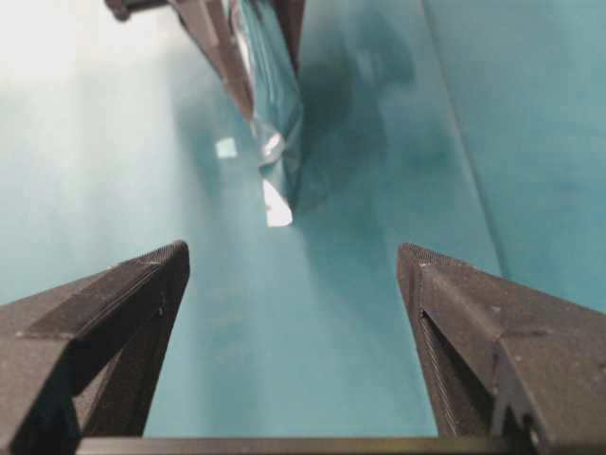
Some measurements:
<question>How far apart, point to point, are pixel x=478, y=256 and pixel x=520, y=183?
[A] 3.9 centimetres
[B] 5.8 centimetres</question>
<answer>B</answer>
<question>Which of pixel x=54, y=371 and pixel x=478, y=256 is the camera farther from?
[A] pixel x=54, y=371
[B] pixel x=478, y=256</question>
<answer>B</answer>
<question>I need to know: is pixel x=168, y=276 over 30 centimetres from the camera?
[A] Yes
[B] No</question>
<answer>B</answer>
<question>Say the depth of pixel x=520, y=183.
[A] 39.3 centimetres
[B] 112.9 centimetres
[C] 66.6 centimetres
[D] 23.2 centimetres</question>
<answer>A</answer>
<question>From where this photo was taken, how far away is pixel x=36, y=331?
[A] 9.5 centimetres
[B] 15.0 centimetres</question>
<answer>A</answer>
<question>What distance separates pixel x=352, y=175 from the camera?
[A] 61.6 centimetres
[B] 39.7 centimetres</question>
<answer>B</answer>
